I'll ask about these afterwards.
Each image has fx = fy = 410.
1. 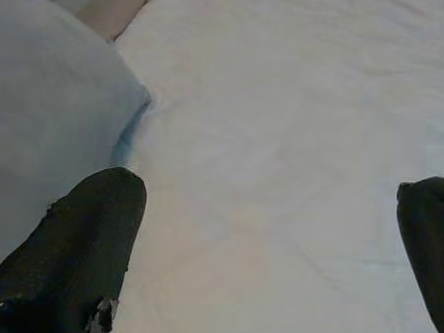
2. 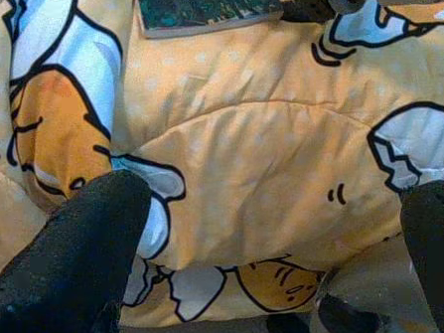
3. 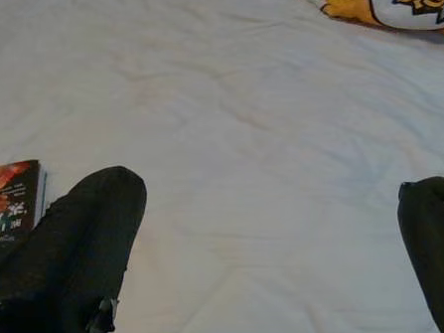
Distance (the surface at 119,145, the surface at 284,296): 274 mm.
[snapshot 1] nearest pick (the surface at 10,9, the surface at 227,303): The surface at 227,303.
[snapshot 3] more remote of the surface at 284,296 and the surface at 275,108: The surface at 275,108.
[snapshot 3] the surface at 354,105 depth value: 503 mm.
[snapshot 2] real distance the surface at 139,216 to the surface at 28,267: 34 mm.
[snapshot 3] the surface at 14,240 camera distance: 370 mm.
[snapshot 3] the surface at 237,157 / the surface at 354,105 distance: 171 mm.
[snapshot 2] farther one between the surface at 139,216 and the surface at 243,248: The surface at 243,248.
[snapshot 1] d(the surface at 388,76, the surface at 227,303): 402 mm.
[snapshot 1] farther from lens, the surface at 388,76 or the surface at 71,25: The surface at 388,76.
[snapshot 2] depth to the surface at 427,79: 402 mm.
